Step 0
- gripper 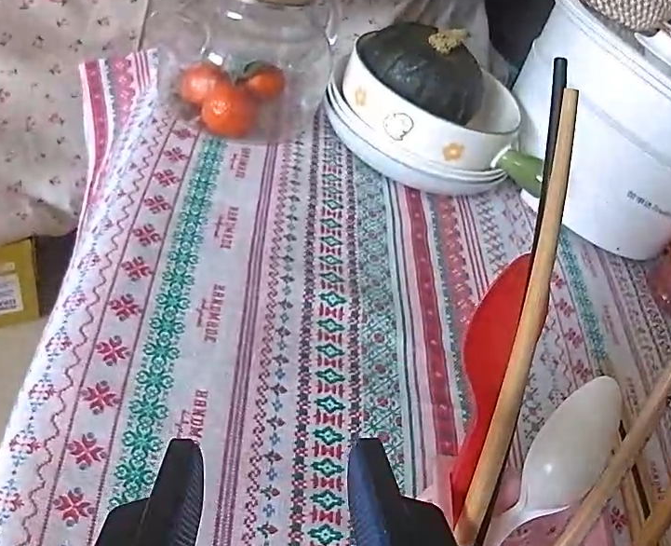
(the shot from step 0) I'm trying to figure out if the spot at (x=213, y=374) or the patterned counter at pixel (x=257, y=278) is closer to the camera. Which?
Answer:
spot at (x=213, y=374)
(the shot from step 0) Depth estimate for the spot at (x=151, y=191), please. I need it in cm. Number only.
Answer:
36.7
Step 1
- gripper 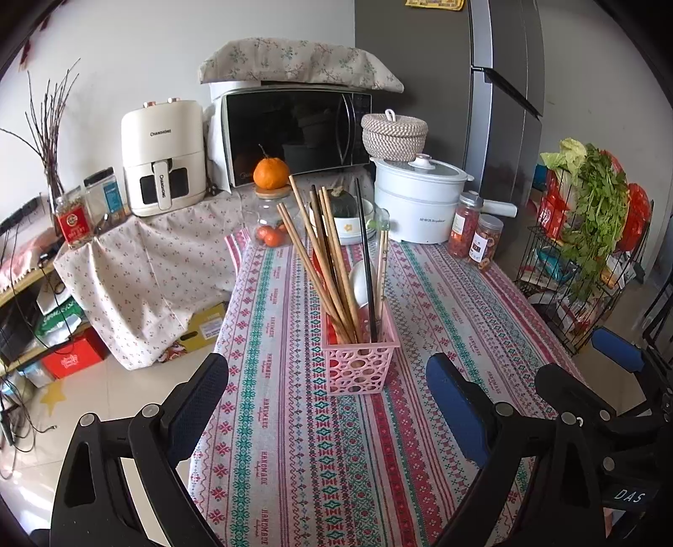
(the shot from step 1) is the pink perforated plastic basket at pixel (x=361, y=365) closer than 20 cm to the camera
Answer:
Nope
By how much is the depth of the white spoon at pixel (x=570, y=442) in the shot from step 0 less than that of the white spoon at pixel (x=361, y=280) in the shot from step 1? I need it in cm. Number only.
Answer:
11.2
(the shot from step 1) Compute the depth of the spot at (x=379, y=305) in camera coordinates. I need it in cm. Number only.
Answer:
29.4
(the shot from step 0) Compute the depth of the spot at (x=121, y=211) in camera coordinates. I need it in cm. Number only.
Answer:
34.7
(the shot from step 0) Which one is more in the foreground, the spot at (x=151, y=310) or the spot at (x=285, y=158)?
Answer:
spot at (x=151, y=310)
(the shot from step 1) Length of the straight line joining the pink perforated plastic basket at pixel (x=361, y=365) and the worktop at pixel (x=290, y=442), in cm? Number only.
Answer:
12.0
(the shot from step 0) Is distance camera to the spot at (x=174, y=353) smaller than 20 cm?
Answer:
Nope
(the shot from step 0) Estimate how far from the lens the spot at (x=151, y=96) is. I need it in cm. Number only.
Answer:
45.4
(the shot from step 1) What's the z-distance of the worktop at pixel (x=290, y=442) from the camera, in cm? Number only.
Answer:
24.9
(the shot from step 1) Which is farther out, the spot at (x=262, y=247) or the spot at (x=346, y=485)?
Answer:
spot at (x=262, y=247)
